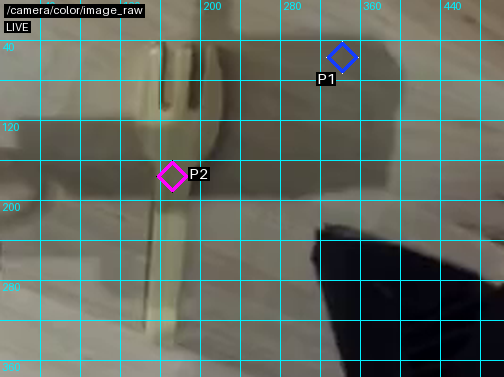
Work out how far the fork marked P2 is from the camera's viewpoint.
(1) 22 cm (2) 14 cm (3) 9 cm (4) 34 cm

(1)

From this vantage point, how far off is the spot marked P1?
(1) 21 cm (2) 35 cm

(1)

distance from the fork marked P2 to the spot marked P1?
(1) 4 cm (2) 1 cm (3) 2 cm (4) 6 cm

(4)

